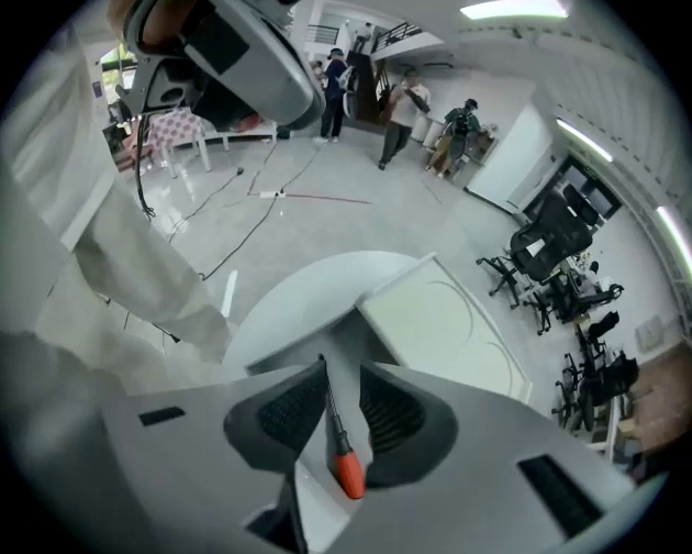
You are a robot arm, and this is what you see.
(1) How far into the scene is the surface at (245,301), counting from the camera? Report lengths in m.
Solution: about 0.821 m
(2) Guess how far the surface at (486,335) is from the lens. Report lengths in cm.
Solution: about 15.3 cm
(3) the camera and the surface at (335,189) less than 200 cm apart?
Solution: yes
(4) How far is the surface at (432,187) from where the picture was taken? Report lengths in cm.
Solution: about 225.2 cm
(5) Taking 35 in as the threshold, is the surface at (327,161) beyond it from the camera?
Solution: yes
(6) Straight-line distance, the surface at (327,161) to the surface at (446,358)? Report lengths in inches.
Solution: about 93.1 in
